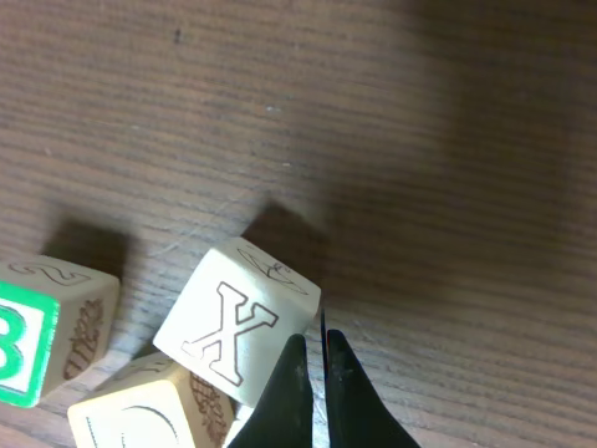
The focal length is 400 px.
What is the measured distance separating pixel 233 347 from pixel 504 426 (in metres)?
0.088

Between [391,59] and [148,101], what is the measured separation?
0.252ft

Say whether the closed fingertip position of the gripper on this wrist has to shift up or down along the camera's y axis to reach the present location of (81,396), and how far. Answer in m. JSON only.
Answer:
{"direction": "down", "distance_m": 0.023}

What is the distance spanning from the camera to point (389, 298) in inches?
4.85

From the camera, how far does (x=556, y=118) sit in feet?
0.383

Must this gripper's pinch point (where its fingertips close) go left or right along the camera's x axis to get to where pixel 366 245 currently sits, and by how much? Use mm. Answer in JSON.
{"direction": "right", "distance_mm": 19}

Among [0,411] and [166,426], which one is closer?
[166,426]

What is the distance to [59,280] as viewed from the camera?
11.3cm

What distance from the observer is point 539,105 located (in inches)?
4.62

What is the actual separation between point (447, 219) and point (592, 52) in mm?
64

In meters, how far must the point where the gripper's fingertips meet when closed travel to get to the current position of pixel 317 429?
0.044

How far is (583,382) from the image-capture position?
0.118 metres

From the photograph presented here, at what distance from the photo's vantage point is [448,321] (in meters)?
0.122

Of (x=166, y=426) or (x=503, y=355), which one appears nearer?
(x=166, y=426)

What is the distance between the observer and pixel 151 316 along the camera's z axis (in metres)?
0.131

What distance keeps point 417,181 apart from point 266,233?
4.9 cm

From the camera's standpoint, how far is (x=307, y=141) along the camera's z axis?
124 mm

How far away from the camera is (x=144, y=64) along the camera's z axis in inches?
5.05

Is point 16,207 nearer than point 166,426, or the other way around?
point 166,426

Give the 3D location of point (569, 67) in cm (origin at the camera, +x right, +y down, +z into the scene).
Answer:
(8.0, -4.6, 11.6)

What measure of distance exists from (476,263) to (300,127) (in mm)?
68

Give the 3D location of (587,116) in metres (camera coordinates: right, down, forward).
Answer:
(0.085, -0.032, 0.116)

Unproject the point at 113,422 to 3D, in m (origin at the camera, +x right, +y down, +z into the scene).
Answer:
(-0.046, 0.050, 0.101)

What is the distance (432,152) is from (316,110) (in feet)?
0.123

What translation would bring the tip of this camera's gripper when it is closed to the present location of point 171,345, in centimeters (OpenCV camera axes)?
(-3.3, -0.5, 0.4)
